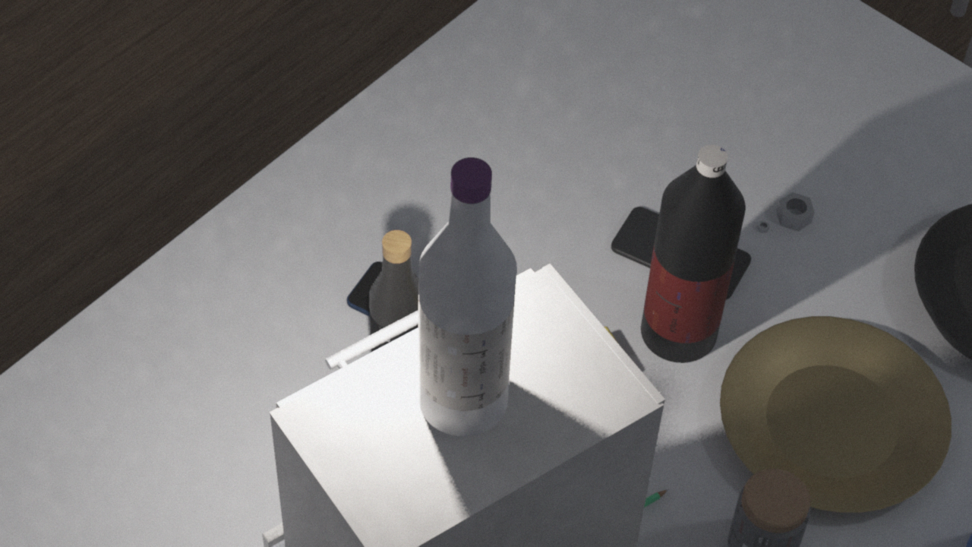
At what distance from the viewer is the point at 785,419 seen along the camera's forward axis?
211.7 cm

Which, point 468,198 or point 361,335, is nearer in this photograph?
point 468,198

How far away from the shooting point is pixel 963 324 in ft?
7.222

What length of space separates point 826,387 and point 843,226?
0.236 m

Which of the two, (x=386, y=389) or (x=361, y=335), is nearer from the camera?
(x=386, y=389)

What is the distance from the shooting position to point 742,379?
6.995 feet

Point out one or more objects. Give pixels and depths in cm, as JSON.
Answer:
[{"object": "plate", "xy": [837, 412], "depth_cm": 212.5}]

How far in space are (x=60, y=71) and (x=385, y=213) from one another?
4.483 ft

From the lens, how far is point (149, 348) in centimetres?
215.3

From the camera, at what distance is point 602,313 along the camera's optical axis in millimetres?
2200

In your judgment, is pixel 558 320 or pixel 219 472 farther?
pixel 219 472

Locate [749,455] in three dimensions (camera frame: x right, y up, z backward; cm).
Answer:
(28.4, -19.6, -207.1)

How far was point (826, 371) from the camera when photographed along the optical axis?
7.075ft

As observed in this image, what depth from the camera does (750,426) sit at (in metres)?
2.103

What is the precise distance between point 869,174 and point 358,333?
660 mm

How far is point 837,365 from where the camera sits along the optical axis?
216.2 cm

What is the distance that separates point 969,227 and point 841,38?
1.121 ft

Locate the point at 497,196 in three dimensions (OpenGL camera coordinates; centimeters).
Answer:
(1.3, 9.2, -229.7)
